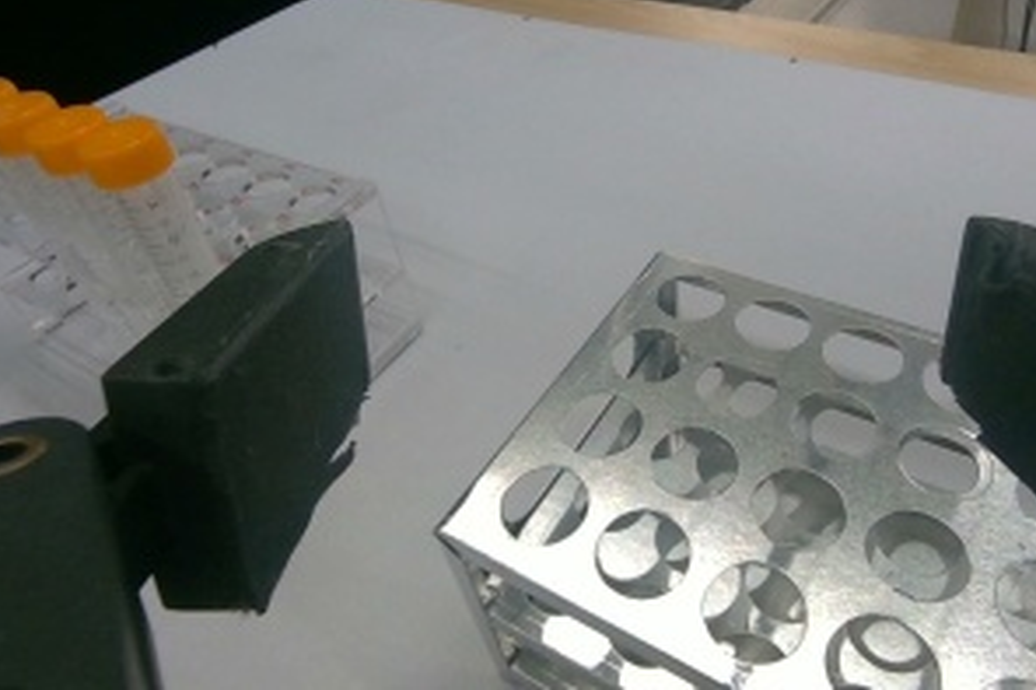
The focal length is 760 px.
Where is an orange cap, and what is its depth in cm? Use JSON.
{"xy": [124, 152], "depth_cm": 19.5}
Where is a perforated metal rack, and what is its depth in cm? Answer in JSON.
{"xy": [743, 523], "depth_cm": 15.0}
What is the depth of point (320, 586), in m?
0.227
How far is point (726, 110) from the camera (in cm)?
42.5
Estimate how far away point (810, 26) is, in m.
0.545
